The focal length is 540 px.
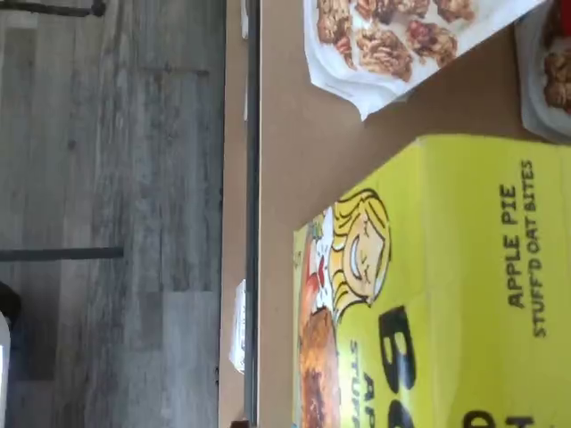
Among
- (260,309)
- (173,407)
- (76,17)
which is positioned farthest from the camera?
(76,17)

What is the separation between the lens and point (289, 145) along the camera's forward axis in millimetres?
281

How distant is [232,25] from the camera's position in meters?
1.000

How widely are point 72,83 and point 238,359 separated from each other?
2.018ft

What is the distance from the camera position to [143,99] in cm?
101.8

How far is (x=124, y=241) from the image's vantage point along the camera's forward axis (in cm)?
96.4

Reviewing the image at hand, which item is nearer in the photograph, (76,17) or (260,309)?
(260,309)

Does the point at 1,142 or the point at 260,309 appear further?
the point at 1,142

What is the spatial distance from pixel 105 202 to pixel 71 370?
0.293 metres

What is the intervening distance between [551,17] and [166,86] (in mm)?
854

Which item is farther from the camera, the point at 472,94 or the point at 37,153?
the point at 37,153

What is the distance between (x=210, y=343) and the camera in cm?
95.5

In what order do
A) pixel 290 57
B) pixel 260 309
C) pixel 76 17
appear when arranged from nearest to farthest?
pixel 260 309 < pixel 290 57 < pixel 76 17

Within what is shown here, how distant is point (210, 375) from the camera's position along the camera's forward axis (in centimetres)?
94.5

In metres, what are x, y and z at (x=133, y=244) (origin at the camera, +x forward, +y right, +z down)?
(0.965, -0.286, 0.038)

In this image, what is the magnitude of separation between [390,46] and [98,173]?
846 mm

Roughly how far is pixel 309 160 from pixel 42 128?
0.847 m

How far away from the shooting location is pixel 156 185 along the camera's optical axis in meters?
0.992

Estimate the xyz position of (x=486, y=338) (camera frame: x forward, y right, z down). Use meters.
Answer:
(0.103, 0.037, 0.022)

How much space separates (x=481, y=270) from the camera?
0.109m

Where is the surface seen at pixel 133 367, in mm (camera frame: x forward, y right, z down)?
(927, -274, 247)

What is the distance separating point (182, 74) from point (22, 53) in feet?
0.952

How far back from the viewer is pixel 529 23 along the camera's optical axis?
296 mm
